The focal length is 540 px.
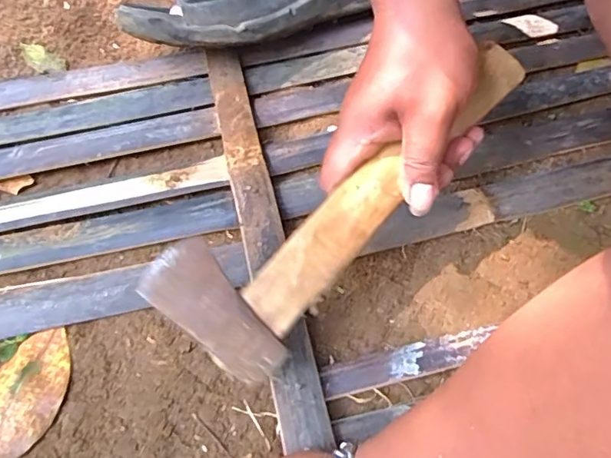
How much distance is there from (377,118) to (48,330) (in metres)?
0.262

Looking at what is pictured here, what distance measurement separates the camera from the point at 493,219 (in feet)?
1.308

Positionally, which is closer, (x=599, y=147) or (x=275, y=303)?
(x=275, y=303)

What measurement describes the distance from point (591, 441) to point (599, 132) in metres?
0.369

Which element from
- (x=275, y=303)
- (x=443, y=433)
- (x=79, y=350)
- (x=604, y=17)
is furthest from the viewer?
(x=604, y=17)

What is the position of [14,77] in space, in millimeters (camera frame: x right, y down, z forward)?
(-275, -143, 508)

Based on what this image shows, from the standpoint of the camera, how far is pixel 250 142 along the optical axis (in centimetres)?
42.4

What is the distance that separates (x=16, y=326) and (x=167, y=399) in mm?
118

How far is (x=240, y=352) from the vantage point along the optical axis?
0.978 ft

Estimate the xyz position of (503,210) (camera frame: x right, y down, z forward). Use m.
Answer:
(0.148, -0.014, 0.402)

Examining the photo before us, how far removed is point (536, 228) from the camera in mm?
405

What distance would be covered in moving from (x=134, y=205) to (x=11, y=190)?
0.108m

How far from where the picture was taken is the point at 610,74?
0.462 m

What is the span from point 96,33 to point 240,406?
0.415 metres

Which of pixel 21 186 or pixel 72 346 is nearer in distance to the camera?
pixel 72 346

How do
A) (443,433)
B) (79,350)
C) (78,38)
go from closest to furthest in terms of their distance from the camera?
(443,433), (79,350), (78,38)

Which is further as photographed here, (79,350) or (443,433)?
(79,350)

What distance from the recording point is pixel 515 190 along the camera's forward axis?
41.2cm

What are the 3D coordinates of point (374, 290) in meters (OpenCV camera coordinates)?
(0.049, 0.043, 0.379)

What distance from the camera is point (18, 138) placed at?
17.98 inches

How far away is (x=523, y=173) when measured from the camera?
1.411 feet

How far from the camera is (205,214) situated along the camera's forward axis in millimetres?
409

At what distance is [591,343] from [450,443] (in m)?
0.080
